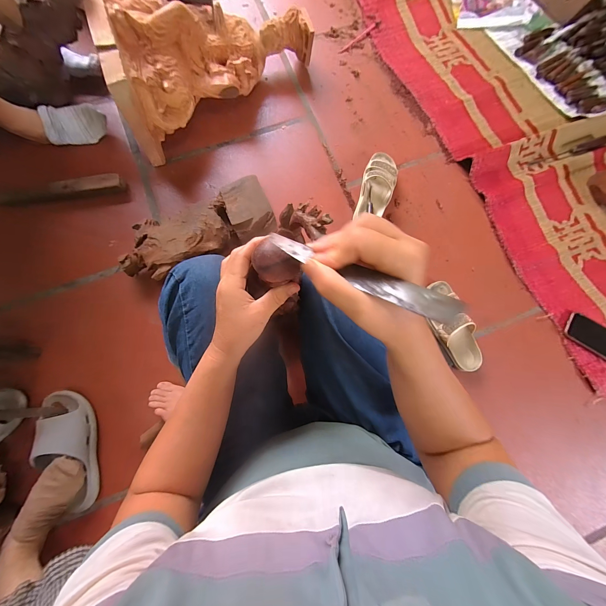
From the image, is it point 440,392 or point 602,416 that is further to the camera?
point 602,416

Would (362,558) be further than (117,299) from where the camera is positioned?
No

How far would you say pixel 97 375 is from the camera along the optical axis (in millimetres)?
636

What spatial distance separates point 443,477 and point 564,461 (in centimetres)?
60.8

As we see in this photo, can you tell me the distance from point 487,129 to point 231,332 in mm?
964

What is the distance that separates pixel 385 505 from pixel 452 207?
0.739 metres

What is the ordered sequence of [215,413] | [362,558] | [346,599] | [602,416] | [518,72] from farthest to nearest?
1. [518,72]
2. [602,416]
3. [215,413]
4. [362,558]
5. [346,599]

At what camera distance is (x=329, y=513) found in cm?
23.5

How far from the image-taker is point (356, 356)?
36.2cm

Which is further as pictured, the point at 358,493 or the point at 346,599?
the point at 358,493

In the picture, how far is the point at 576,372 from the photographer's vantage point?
0.646m

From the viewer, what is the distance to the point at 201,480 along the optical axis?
32.0 centimetres

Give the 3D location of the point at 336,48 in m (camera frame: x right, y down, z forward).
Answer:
(0.104, -0.787, 0.795)

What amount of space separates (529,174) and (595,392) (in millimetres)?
606

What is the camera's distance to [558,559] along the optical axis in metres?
0.169

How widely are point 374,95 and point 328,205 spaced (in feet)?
1.247

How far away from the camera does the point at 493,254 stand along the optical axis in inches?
27.39

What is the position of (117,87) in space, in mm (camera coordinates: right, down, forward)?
(-368, -427, 508)

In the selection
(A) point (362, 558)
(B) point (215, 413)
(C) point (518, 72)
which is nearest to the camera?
(A) point (362, 558)

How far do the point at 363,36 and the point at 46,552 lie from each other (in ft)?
5.000

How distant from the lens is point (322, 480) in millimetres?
266

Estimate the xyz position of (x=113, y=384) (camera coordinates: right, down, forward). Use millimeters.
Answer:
(-470, 202, 638)

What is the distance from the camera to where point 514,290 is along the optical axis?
679mm
